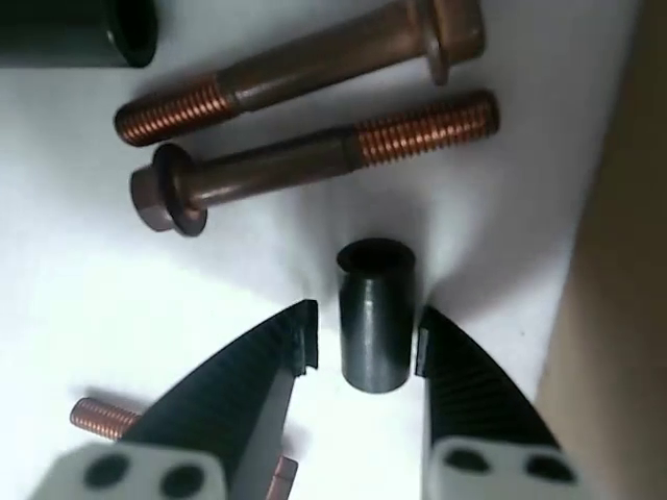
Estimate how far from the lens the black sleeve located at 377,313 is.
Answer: Close to 11.6 cm.
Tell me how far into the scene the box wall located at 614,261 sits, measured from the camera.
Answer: 10.7 cm.
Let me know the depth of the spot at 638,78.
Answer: Estimated at 9.1 cm.
